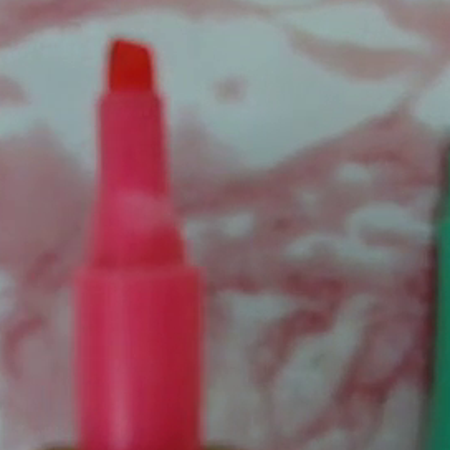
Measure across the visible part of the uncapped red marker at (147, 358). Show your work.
Actual size ~ 1.5 cm
Edge pixels: (73, 358), (202, 358)
Size in pixels = 202 - 73 = 129 px
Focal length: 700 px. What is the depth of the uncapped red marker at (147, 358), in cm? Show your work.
Distance = focal length * actual size / size in pixels = 700 * 1.5 / 129 = 8.1 cm
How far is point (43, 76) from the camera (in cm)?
21.7
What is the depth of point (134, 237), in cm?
8.0
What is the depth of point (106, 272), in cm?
7.7
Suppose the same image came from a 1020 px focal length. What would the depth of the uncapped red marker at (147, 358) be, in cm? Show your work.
Distance = focal length * actual size / size in pixels = 1020 * 1.5 / 129 = 11.9 cm
